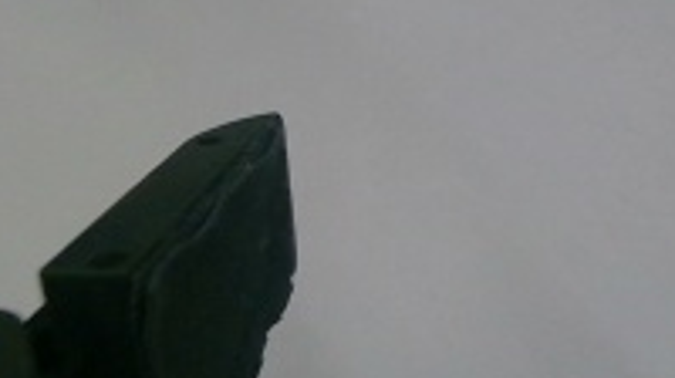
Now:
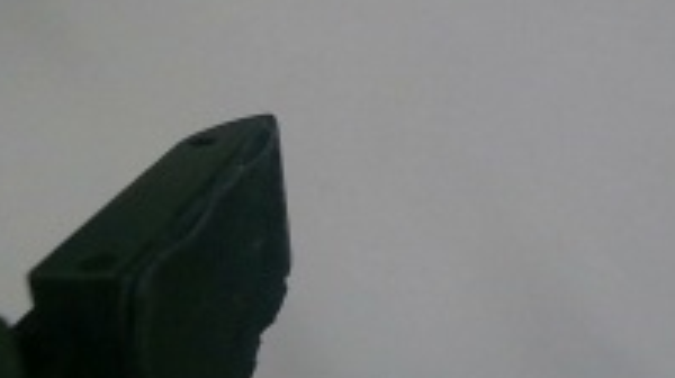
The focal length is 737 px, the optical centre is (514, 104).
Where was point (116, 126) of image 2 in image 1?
[52, 163]
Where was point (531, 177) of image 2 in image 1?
[489, 203]
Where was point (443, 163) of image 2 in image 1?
[396, 192]
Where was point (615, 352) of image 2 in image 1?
out of view
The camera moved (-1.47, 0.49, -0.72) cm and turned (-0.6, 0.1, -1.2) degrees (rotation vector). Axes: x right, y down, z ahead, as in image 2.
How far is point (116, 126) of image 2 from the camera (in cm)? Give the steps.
Match in image 1: (52, 163)
Lens distortion: small
Without the rotation = (52, 163) rotated by (0.6, -0.1, 1.2) degrees = (49, 146)
Shift in x = 49 - 116 = -67 px
Pixels from centre = 49 - 514 = -465 px
Depth = (focal length * move right - pixels from centre * move ahead) / shift = (737 * (-1.47) - (-465) * (-0.72)) / (-67) = (-1083.39 - 334.8) / (-67) = -1418.19 / (-67) = 21.2 cm
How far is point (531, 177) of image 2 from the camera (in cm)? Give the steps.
Match in image 1: (489, 203)
Lens distortion: small
Without the rotation = (489, 203) rotated by (0.6, -0.1, 1.2) degrees = (486, 195)
Shift in x = 486 - 531 = -45 px
Pixels from centre = 486 - 514 = -28 px
Depth = (focal length * move right - pixels from centre * move ahead) / shift = (737 * (-1.47) - (-28) * (-0.72)) / (-45) = (-1083.39 - 20.16) / (-45) = -1103.55 / (-45) = 24.5 cm
